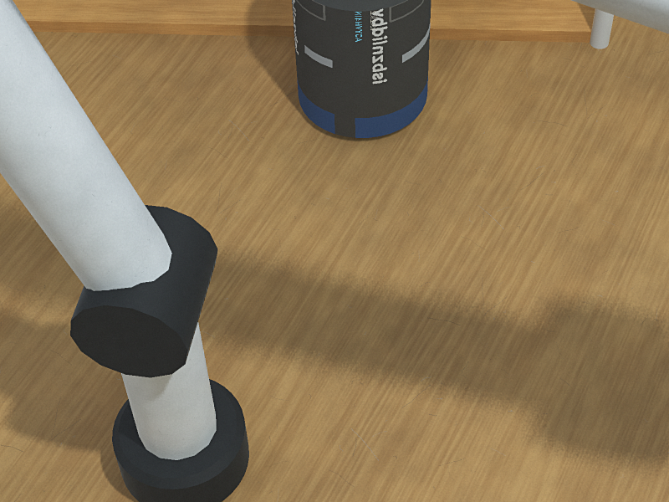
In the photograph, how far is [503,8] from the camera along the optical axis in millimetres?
883

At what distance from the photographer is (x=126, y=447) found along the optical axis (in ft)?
2.080

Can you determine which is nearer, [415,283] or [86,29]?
[415,283]

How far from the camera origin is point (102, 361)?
0.552 m

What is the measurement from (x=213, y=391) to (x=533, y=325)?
192 millimetres

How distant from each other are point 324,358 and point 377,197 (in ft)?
0.416

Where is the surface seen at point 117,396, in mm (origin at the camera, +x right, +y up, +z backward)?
(-121, -81, -696)

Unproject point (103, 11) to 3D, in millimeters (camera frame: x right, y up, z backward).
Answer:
(-166, 172, -894)

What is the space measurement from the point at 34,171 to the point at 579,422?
1.123ft

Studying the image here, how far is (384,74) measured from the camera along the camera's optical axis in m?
0.771

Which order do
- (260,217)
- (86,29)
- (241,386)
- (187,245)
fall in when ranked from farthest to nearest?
(86,29), (260,217), (241,386), (187,245)

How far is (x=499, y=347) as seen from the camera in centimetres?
70.9

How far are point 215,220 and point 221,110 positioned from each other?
0.098m

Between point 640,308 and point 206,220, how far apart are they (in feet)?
0.877

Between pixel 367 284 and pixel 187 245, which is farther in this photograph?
pixel 367 284

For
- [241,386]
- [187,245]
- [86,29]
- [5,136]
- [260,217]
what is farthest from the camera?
[86,29]

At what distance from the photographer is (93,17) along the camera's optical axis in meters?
0.889

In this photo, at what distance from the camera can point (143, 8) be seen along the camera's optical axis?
2.934 ft

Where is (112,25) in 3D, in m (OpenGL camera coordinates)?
(-0.158, 0.160, -0.888)

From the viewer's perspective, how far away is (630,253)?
75.0 centimetres

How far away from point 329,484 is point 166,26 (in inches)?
14.99

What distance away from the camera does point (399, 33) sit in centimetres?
75.1
